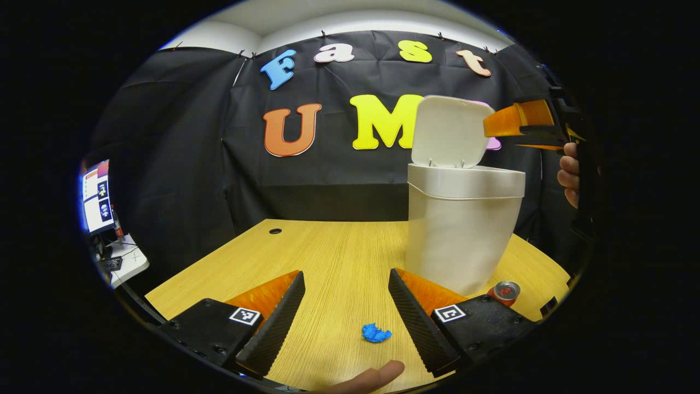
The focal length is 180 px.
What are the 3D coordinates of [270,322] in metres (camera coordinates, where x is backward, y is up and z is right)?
(-0.068, -0.075, -0.043)

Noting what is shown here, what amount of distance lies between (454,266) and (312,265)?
1.091ft

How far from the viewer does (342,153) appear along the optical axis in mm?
684

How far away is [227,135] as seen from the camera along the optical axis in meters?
0.696

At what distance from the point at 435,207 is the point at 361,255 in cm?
30.2

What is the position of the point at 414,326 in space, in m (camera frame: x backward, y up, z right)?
(-0.076, -0.087, 0.041)

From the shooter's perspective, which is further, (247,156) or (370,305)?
(247,156)

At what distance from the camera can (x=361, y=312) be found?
263mm

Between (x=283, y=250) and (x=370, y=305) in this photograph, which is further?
(x=283, y=250)

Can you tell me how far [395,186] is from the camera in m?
0.659

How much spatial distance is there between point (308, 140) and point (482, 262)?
752mm

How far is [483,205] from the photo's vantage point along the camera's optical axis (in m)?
0.196

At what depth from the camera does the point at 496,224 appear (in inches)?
7.90

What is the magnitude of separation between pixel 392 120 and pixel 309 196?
0.508m

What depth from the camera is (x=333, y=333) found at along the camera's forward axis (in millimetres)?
214

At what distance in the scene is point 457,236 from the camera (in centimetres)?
22.0

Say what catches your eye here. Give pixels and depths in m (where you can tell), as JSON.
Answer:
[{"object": "can", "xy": [505, 293]}, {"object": "bin", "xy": [462, 230], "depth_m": 0.215}, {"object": "desk", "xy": [328, 252], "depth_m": 0.482}, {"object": "paper", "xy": [376, 332], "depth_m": 0.208}]

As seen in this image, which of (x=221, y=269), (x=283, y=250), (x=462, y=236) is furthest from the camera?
(x=283, y=250)
